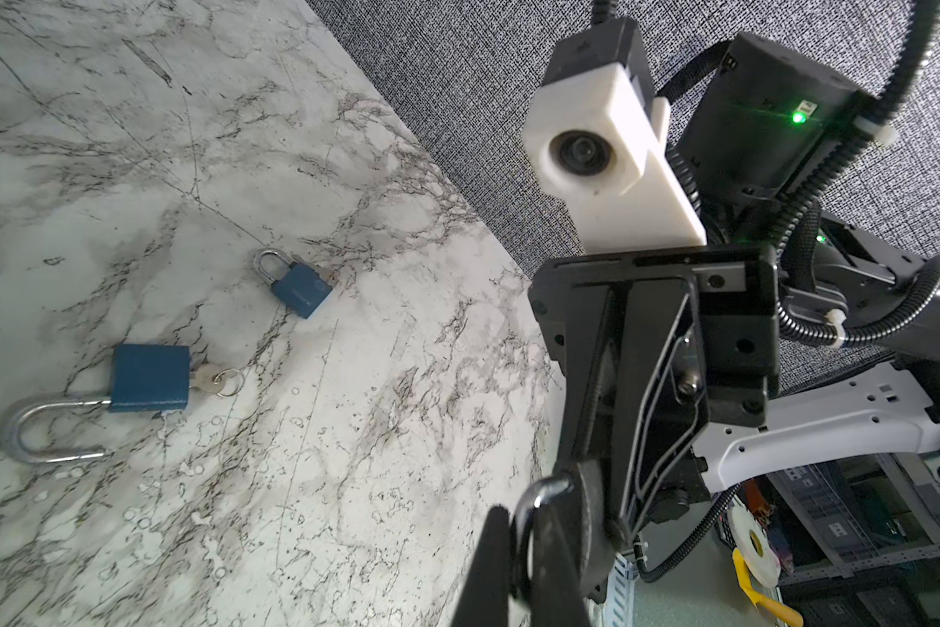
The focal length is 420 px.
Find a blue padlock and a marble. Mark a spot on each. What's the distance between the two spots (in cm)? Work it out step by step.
Blue padlock: at (301, 288), depth ≈ 34.4 cm
Marble: at (148, 125), depth ≈ 33.2 cm
Gap across the image ≈ 16.9 cm
Depth gap = 34.4 − 33.2 = 1.2 cm
Total distance = √(gap across the image² + depth gap²) = √(16.9² + 1.2²) = 16.9 cm
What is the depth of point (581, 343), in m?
0.156
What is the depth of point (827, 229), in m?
0.275
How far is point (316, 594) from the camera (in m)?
0.262
